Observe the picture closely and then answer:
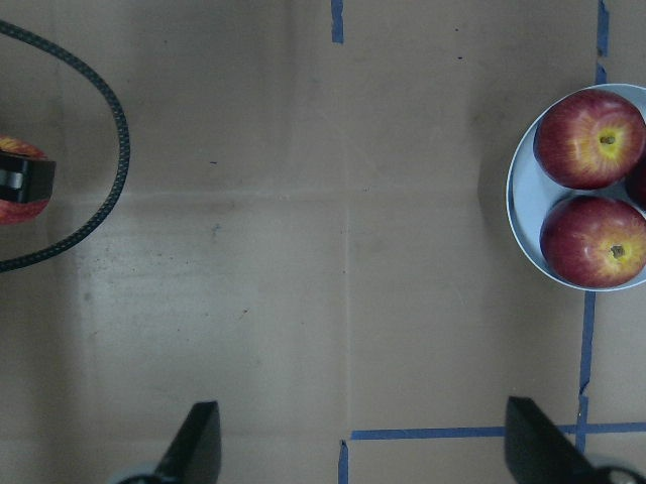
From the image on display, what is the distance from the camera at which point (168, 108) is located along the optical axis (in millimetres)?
424

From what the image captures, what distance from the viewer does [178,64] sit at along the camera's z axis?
0.42 meters

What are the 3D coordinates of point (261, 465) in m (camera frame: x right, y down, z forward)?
(-0.063, 0.225, 0.472)

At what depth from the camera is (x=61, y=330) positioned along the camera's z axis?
0.45 meters

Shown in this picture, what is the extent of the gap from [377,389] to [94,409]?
28.0 centimetres

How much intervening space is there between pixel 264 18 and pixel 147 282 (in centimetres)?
26.5

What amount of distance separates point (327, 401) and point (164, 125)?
305mm

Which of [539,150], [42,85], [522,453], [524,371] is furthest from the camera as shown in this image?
[524,371]

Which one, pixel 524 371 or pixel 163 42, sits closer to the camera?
pixel 163 42

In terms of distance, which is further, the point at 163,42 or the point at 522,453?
the point at 163,42

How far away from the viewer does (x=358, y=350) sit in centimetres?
45.5

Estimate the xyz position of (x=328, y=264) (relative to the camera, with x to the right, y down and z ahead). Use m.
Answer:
(0.003, 0.021, 0.444)

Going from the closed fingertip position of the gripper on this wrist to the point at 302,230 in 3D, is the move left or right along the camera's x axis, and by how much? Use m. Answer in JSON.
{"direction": "left", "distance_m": 0.033}

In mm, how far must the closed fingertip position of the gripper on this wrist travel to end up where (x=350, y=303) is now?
289

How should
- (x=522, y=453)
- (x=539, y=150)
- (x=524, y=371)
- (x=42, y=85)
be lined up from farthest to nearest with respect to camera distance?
(x=524, y=371) → (x=42, y=85) → (x=539, y=150) → (x=522, y=453)

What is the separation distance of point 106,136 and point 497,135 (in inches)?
14.01

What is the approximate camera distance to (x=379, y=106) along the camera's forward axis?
425mm

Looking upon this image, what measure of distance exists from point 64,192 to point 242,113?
18.1 cm

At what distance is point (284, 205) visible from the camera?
1.431 ft

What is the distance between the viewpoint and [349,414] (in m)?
0.46

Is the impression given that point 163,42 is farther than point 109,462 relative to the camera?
No

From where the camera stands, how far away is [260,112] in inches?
16.72

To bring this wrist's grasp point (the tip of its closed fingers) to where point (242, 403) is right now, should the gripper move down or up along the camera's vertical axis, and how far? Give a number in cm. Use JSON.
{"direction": "down", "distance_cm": 10.2}

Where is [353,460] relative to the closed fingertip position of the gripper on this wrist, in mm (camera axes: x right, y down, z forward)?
(17, 162, 311)

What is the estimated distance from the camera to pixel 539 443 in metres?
0.12

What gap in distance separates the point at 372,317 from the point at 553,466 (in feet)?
1.11

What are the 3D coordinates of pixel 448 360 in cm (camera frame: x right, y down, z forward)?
(12.0, 11.5, 45.7)
